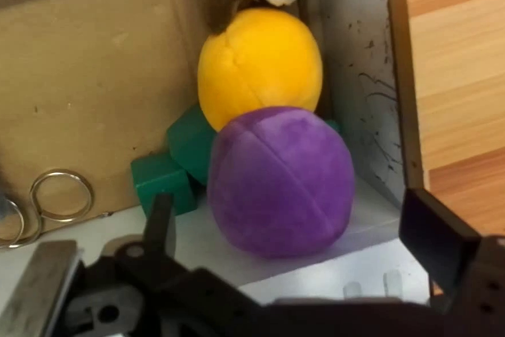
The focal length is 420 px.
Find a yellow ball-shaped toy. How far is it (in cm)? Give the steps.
Location: (261, 68)
Endpoints: (198, 77), (318, 52)
Size in pixels = √((318 - 198)² + (77 - 52)²) = 123 px
Actual size ≈ 6.2 cm
Distance from the camera = focal length × actual size / size in pixels = 420 × 6.2 / 123 = 21.2 cm
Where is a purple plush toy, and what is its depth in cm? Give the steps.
Location: (281, 169)
Endpoints: (281, 107), (281, 257)
Size in pixels = 257 - 107 = 150 px
Actual size ≈ 6.3 cm
Distance from the camera = focal length × actual size / size in pixels = 420 × 6.3 / 150 = 17.6 cm
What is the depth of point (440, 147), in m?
0.177
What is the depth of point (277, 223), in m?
0.172
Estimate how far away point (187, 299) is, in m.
0.087
